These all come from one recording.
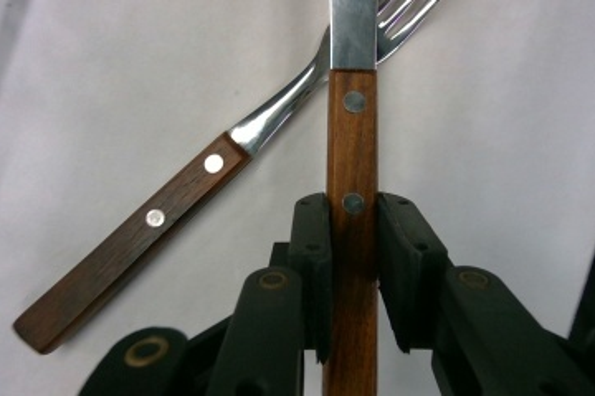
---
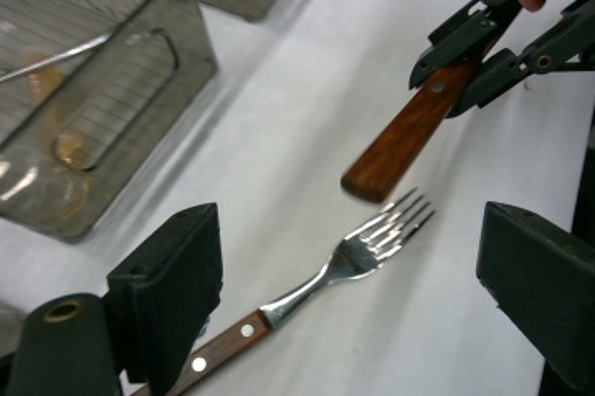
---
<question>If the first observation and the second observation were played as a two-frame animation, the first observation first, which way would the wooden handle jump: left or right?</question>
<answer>Right.</answer>
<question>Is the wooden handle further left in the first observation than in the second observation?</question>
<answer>Yes.</answer>
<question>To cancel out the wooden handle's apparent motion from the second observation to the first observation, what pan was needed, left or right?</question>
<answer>Left.</answer>
